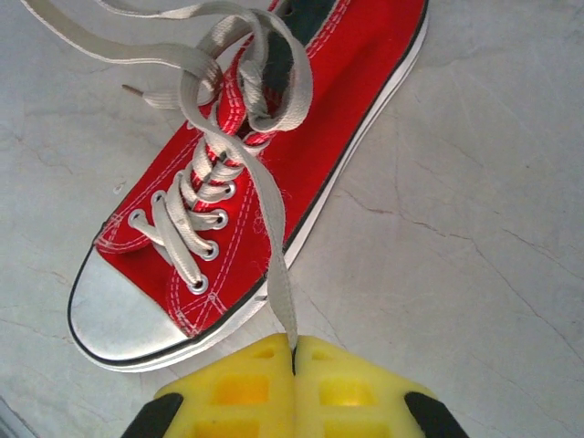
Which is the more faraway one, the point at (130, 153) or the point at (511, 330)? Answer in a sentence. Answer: Between the point at (130, 153) and the point at (511, 330), the greater distance from the camera belongs to the point at (130, 153).
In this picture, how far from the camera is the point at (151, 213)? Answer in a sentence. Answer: Looking through the camera, the point at (151, 213) is about 17.3 centimetres away.
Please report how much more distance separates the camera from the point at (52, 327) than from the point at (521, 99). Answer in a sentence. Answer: The difference in camera distance, the point at (52, 327) minus the point at (521, 99), is 5.9 centimetres.
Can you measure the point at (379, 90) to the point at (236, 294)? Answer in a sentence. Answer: Measured point to point, the point at (379, 90) and the point at (236, 294) are 11.5 centimetres apart.
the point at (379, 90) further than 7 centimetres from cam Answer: Yes
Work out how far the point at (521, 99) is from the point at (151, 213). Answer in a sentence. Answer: The estimated distance from the point at (151, 213) to the point at (521, 99) is 18.8 centimetres.
